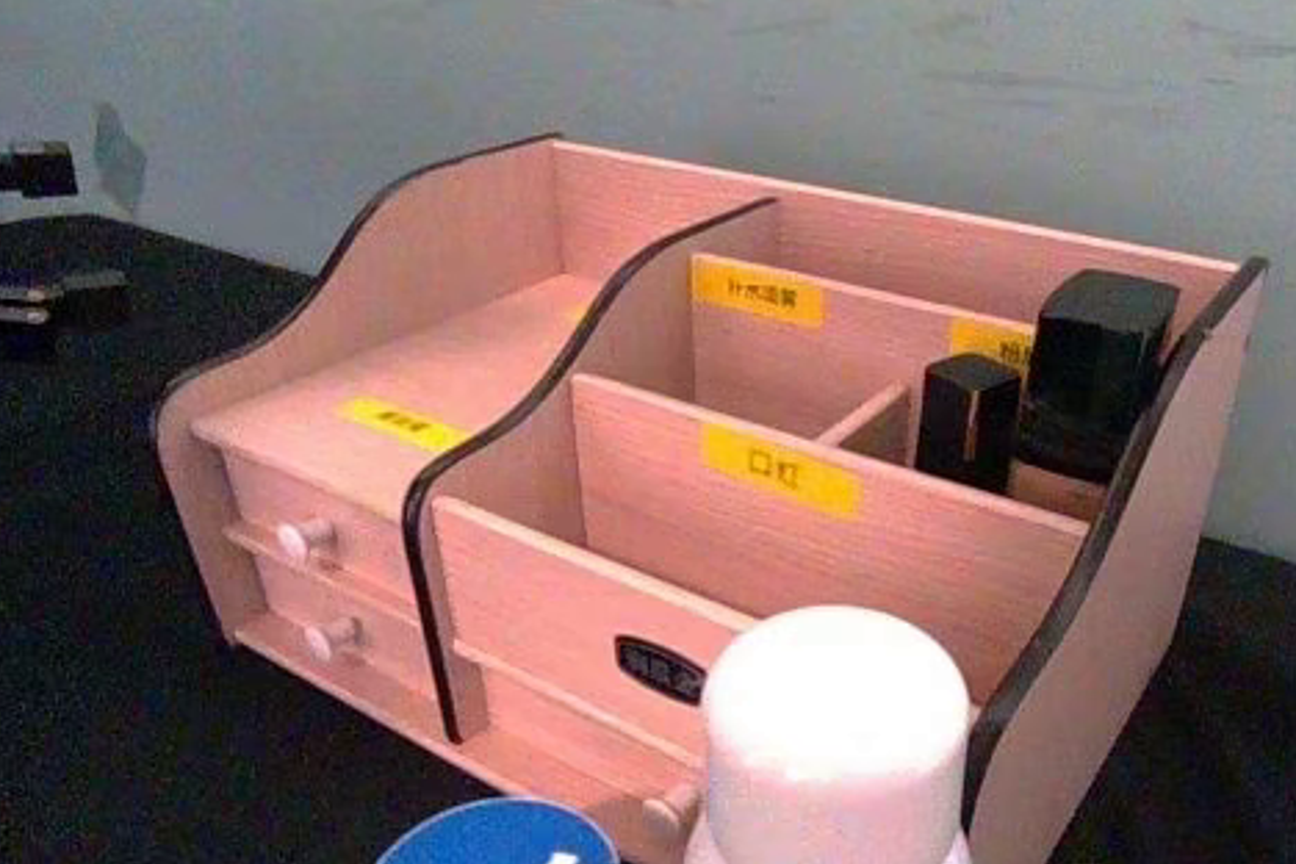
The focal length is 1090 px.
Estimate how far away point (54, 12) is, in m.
0.717
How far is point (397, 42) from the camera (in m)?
0.572
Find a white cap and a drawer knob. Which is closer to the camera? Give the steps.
White cap: pixel (837, 707), depth ≈ 13.7 cm
Drawer knob: pixel (333, 638), depth ≈ 34.4 cm
Compare the depths: 13.7 < 34.4
Closer to the camera: white cap
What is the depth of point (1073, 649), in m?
0.242
